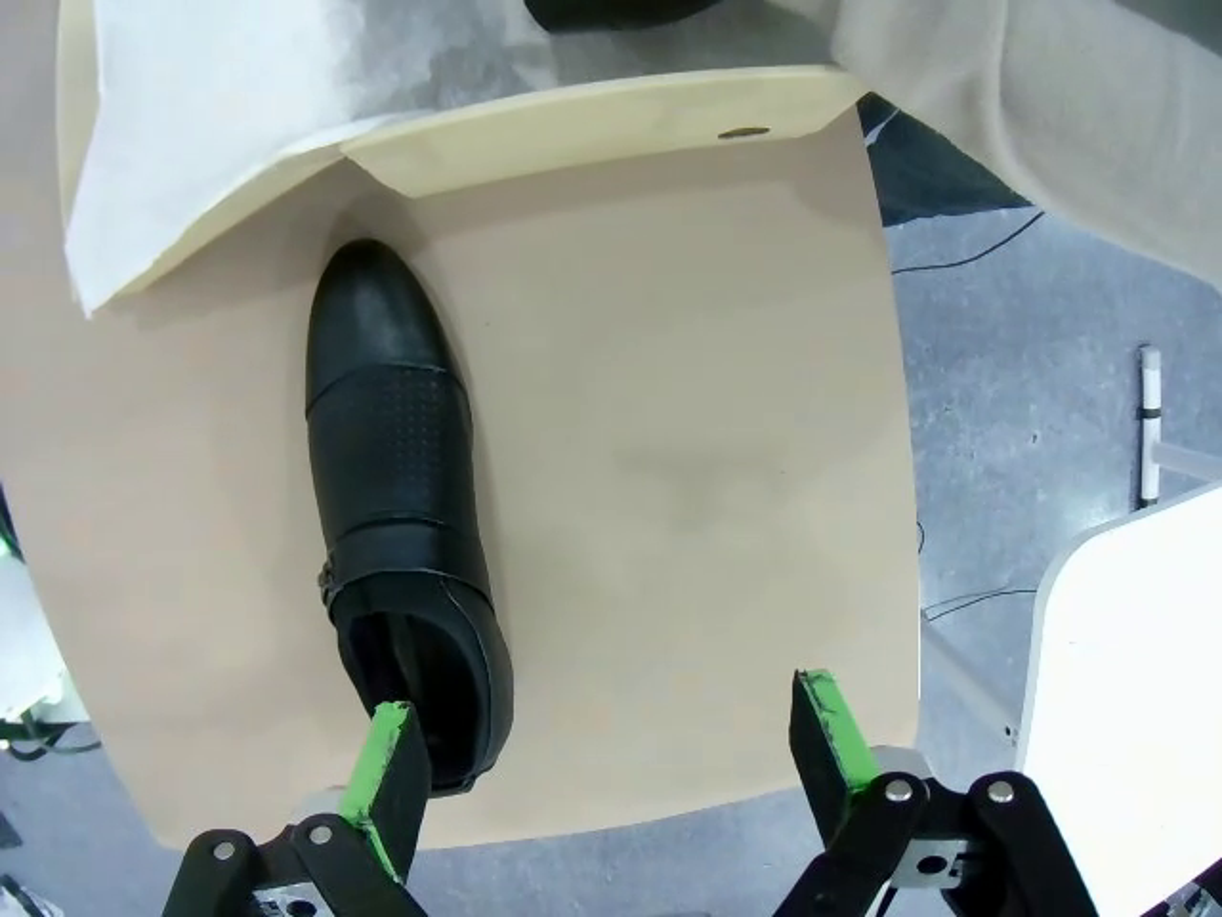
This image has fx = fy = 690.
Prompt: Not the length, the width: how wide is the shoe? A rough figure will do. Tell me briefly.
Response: Maybe 7 cm.

